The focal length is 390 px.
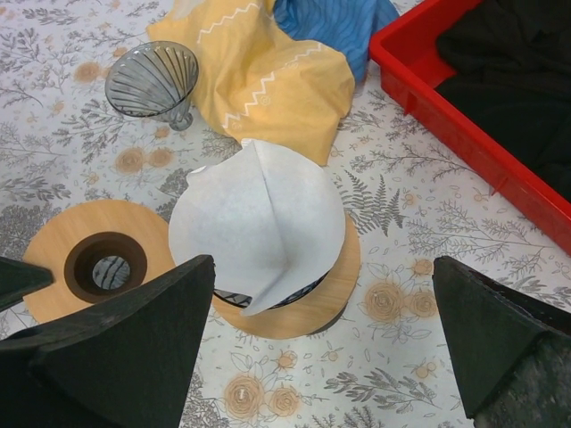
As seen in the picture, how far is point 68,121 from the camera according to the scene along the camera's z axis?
56.8 cm

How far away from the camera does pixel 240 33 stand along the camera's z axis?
1.502 feet

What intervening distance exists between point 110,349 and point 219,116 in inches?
15.09

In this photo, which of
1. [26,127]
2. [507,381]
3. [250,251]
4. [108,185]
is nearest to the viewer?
[507,381]

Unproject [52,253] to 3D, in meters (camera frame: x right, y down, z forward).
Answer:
(-0.186, 0.032, 0.328)

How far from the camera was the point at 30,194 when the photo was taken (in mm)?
529

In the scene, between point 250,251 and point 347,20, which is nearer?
point 250,251

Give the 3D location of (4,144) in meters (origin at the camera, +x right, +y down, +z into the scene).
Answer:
(-0.385, -0.095, 0.570)

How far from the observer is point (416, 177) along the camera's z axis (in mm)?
444

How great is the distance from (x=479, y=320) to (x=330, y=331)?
12.24 inches

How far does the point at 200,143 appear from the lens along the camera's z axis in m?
0.52

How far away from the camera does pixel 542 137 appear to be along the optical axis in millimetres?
387

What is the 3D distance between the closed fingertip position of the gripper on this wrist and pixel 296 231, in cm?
12.7

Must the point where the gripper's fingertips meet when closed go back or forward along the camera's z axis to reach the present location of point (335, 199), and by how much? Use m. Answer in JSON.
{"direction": "forward", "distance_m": 0.069}

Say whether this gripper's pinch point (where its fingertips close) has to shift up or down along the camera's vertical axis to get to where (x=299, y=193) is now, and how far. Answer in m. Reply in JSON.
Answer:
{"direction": "up", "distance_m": 0.033}

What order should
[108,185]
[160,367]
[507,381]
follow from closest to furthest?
1. [507,381]
2. [160,367]
3. [108,185]

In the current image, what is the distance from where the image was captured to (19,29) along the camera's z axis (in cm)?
65.9

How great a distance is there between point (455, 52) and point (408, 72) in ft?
0.37

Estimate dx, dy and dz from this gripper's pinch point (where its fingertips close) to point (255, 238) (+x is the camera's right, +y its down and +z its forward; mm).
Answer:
(-35, -3, 129)

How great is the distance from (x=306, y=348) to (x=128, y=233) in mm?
204

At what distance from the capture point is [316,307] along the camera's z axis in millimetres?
266

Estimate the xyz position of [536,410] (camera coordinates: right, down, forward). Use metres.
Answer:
(0.050, 0.040, 0.071)

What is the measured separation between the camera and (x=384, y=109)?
0.49 meters

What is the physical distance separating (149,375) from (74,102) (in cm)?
58.3

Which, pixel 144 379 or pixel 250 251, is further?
pixel 250 251

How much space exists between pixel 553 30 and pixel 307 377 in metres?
0.47
